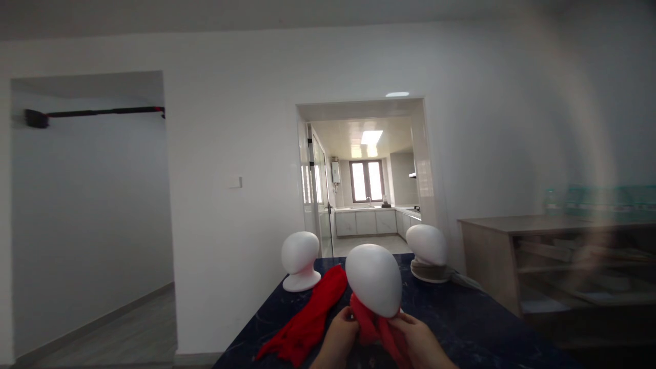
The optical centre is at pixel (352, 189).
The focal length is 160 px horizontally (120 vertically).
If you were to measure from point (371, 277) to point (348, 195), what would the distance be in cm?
404.4

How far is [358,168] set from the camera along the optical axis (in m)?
4.556

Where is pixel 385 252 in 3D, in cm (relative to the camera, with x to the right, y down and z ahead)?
(10.4, 25.9, 50.1)

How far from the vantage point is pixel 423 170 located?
3.743 ft

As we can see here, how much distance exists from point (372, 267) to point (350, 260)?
78 mm

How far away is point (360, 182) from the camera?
15.246 ft

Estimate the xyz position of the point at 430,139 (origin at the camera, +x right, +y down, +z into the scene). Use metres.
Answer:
(0.493, -0.415, 1.021)

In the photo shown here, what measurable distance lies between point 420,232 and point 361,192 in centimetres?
402.1

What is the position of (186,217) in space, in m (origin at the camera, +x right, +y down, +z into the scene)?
(-1.075, 0.238, 1.041)

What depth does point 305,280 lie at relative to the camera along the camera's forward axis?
0.691 metres

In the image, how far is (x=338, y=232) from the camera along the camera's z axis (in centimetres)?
405.9

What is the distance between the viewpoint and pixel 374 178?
4.607 meters

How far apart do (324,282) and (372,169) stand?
13.361 ft

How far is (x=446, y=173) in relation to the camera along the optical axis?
1024 mm

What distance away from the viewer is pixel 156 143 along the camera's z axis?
1.098 m

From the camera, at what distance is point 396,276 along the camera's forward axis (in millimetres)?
452
